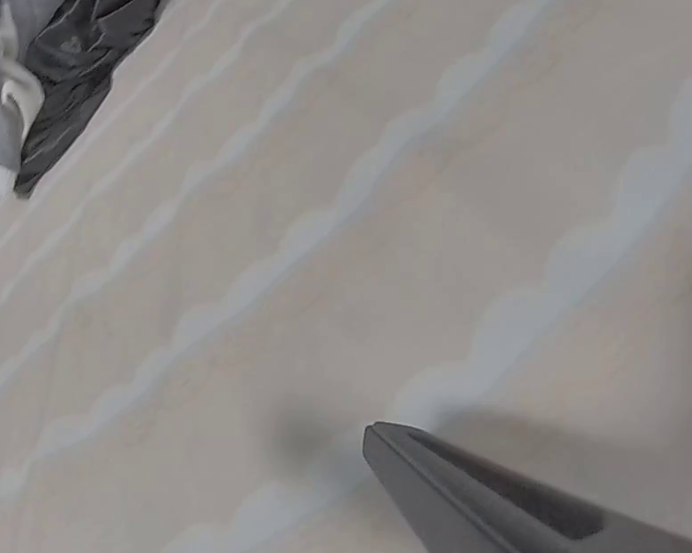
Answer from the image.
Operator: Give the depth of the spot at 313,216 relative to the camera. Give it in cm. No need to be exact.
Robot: 18 cm
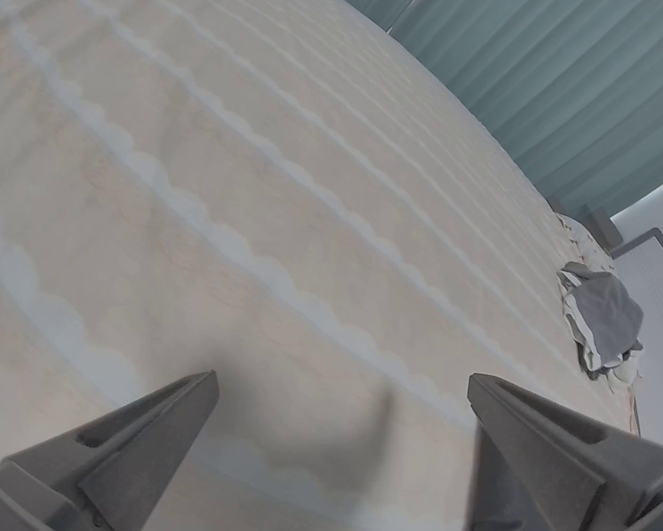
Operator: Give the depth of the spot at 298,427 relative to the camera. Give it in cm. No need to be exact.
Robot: 11 cm
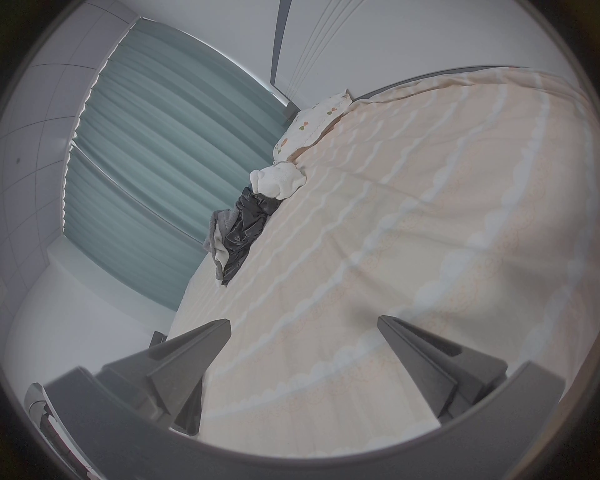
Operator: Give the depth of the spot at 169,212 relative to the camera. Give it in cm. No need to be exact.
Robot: 148 cm
